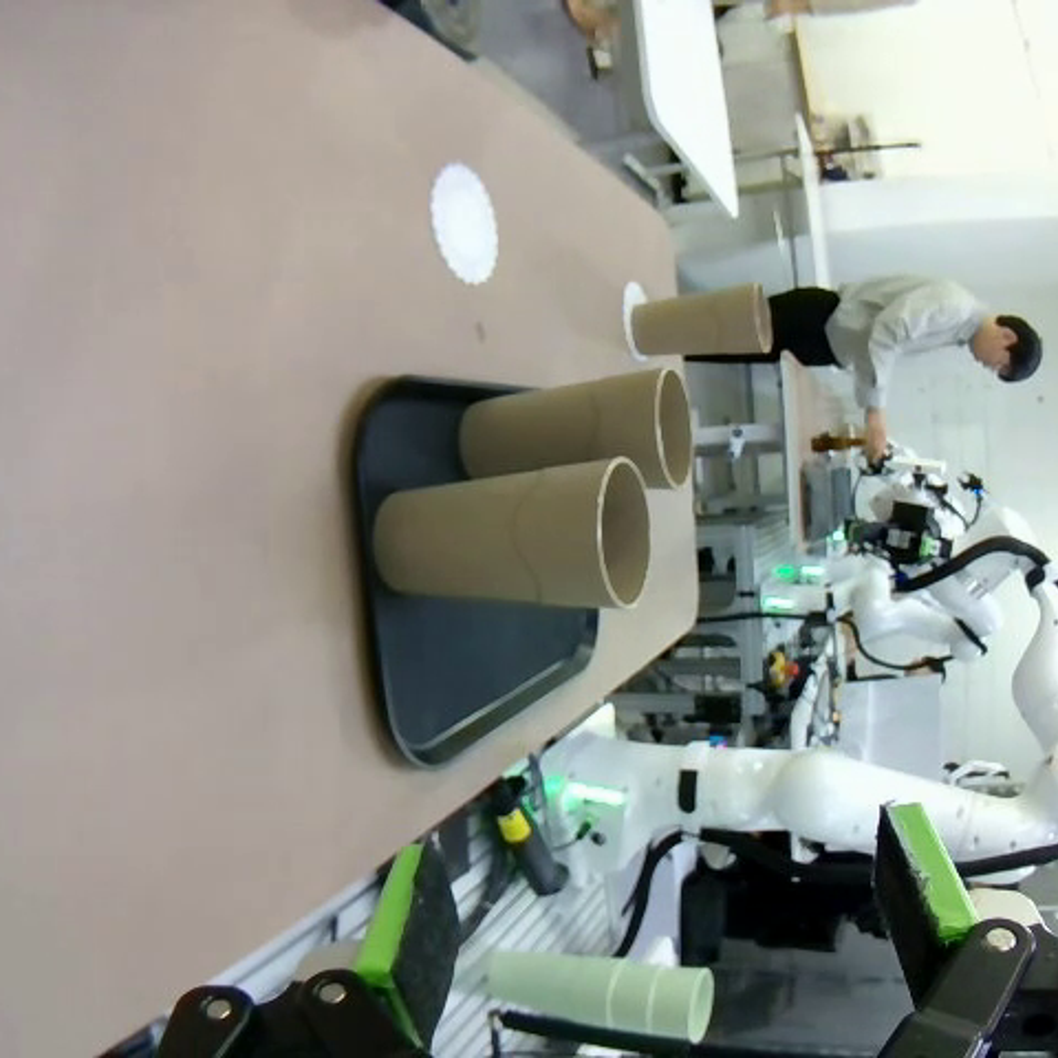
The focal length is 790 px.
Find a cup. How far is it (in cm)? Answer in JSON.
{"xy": [633, 417], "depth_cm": 51.7}
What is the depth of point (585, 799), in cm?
102.1
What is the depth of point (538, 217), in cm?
70.3
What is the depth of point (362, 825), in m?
0.47
